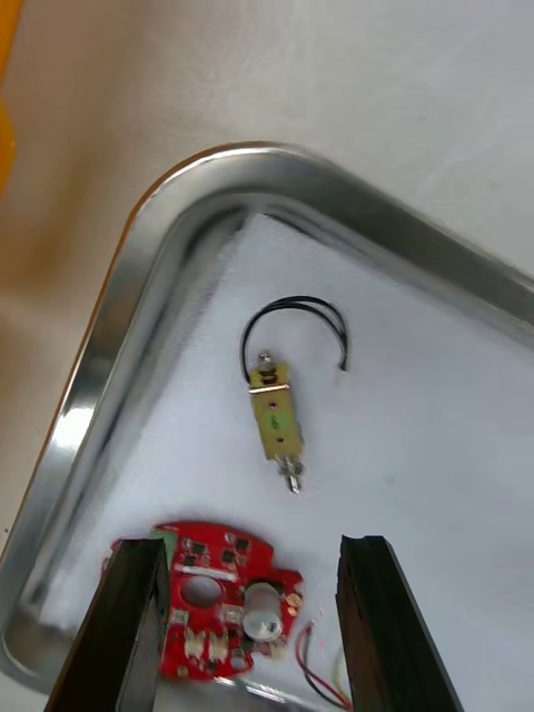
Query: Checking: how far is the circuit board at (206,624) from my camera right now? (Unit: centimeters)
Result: Roughly 20.1 cm from the viewpoint.
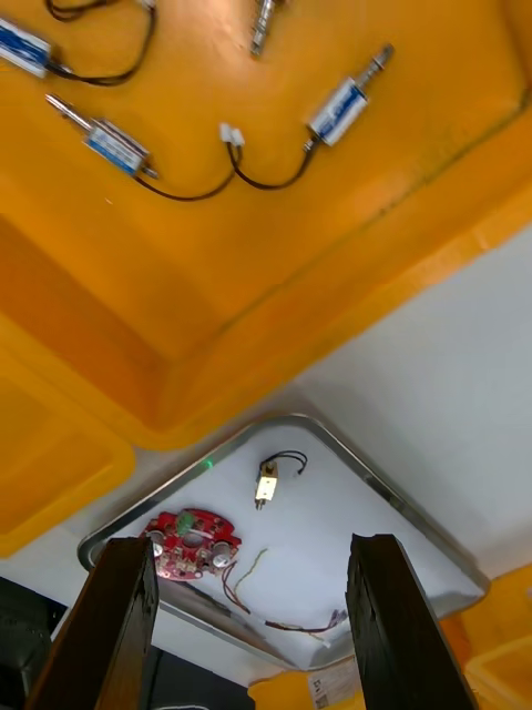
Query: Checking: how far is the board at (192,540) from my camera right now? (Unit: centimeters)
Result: Roughly 40.0 cm from the viewpoint.
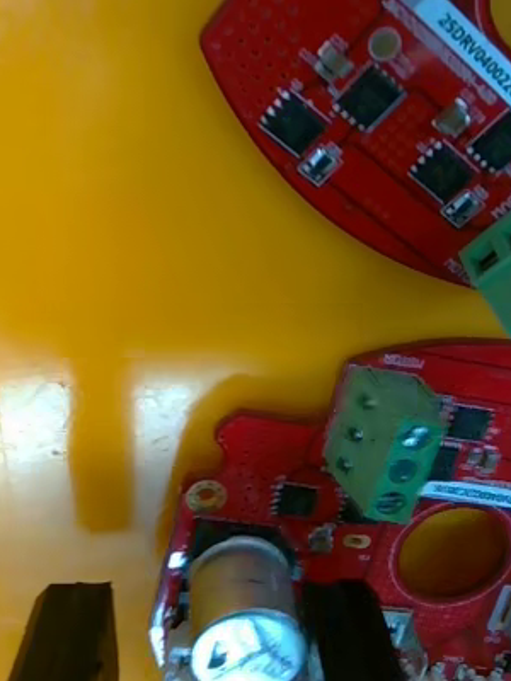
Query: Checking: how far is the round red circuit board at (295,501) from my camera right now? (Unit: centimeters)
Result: Roughly 10.4 cm from the viewpoint.
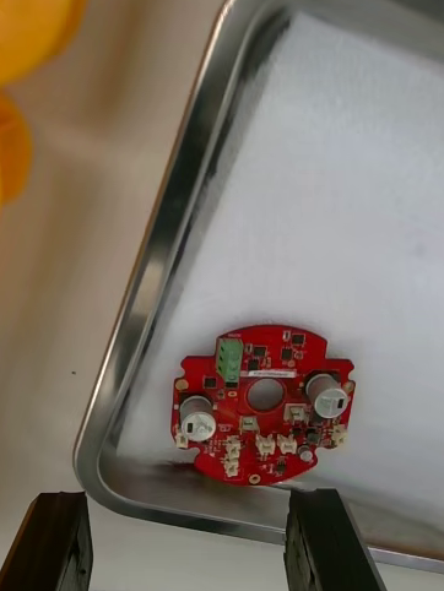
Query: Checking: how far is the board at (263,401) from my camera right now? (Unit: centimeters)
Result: Roughly 24.5 cm from the viewpoint.
